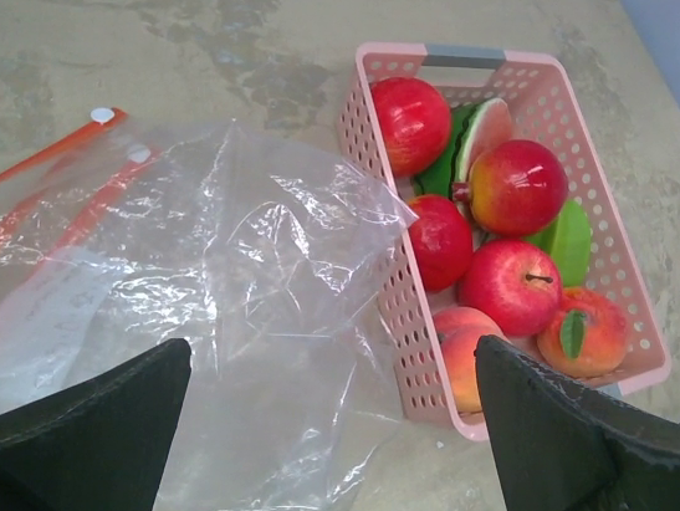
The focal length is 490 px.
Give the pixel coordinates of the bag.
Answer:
(204,337)

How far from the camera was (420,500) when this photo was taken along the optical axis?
35.3cm

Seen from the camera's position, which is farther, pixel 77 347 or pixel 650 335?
pixel 650 335

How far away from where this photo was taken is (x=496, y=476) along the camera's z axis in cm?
37.8

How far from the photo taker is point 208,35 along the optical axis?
1.377ft

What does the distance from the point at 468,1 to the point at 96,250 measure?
1.566 ft

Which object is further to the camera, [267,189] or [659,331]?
[659,331]

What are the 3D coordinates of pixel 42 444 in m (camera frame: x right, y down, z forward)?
(-0.048, 0.031, 0.079)

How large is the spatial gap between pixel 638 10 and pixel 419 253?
0.600 meters

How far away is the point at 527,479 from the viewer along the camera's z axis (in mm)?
103

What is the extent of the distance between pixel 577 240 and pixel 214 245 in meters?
0.294

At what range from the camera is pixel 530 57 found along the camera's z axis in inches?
16.59

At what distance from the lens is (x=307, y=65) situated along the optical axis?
444 millimetres

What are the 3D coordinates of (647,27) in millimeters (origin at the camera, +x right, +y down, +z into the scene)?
(435, -322, 668)

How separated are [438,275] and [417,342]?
5.6cm

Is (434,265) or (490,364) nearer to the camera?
(490,364)

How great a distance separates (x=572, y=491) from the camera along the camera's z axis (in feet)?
0.271

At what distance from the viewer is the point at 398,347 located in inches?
14.03

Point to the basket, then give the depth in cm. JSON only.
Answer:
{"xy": [422, 342], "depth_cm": 32.1}
